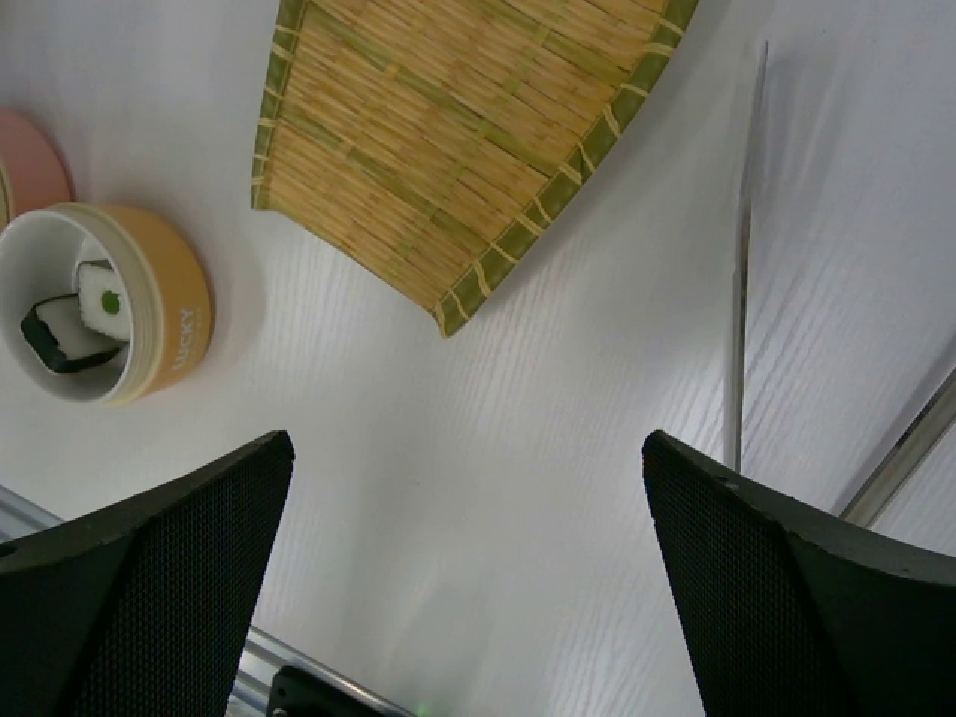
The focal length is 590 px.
Q: How far is the orange bowl at (181,314) from the end of the gripper fingers in inches? No need to be exact.
A: Approximately 10 in.
